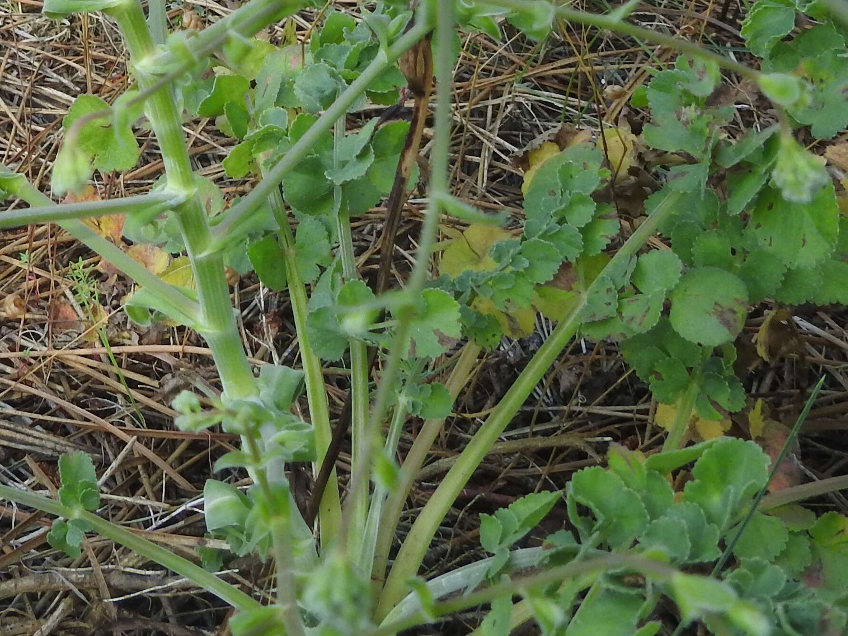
Width-wise, the green stem at [356, 369] comes in at 5 millimetres.
The width across the green leaf at [727, 478] works out to 27 millimetres.
The vector from the green stem at [356, 369] to the rounded leaf at [709, 306] has a length of 138 millimetres.
A grasp on the rounded leaf at [709, 306] requires a jaw opening of about 29 millimetres.
Based on the photo, the length of the green stem at [356, 369] is estimated at 179 millimetres.
The object referred to as the dry stick at [392, 226] is roughly 192 millimetres long.
